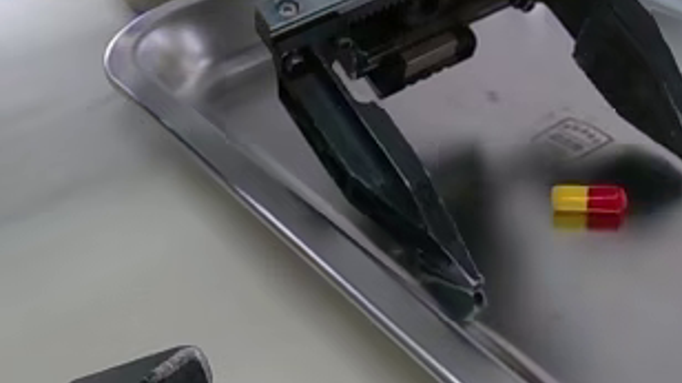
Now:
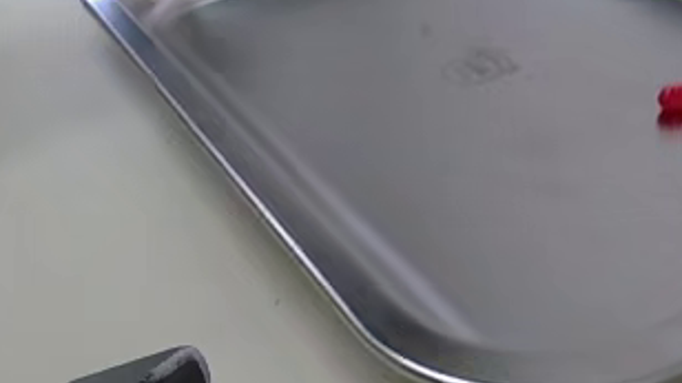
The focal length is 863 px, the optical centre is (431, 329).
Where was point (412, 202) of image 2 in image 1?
[549, 308]
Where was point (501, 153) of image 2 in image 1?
[630, 243]
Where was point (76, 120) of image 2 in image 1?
[121, 218]
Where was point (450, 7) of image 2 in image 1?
[516, 69]
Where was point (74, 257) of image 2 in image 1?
out of view
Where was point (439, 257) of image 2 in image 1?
[603, 378]
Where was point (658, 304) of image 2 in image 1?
out of view
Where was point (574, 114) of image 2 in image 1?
out of view
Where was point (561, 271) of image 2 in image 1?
out of view
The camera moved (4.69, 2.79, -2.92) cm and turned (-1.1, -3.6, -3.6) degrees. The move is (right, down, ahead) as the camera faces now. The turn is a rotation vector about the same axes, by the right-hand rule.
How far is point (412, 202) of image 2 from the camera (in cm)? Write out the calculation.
Match in image 1: (549, 308)
Lens distortion: small
Without the rotation = (549, 308) rotated by (1.1, 3.6, 3.6) degrees = (606, 300)
Parallax in x = 606 - 412 = 194 px
Pixels from centre = 606 - 431 = 175 px
Depth = (focal length * move right - pixels from centre * move ahead) / parallax = (863 * 4.69 - 175 * (-2.92)) / 194 = (4047.47 - (-511)) / 194 = 4558.47 / 194 = 23.5 cm
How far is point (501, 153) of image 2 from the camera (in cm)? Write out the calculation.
Match in image 1: (630, 243)
Lens distortion: small
Without the rotation = (630, 243) rotated by (1.1, 3.6, 3.6) degrees = (694, 239)
Parallax in x = 694 - 501 = 193 px
Pixels from centre = 694 - 431 = 263 px
Depth = (focal length * move right - pixels from centre * move ahead) / parallax = (863 * 4.69 - 263 * (-2.92)) / 193 = (4047.47 - (-767.96)) / 193 = 4815.43 / 193 = 25.0 cm
